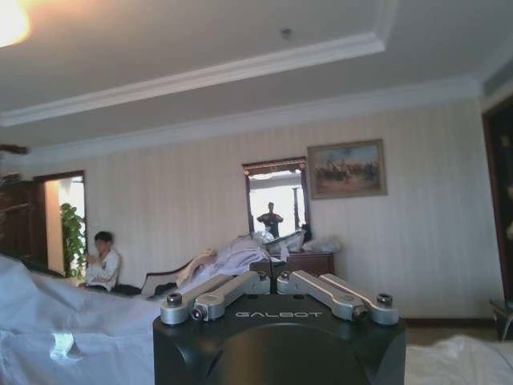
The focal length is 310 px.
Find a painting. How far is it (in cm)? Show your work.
Position in the image: (346, 168)
Edge pixels: (308, 174), (383, 166)
Size in pixels = √((383 - 308)² + (174 - 166)²) = 75 px
Physical size ≈ 80.7 cm
Depth = focal length × physical size / size in pixels = 310 × 80.7 / 75 = 333.6 cm
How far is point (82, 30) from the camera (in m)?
2.14
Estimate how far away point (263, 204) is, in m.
3.68
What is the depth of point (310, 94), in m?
3.36
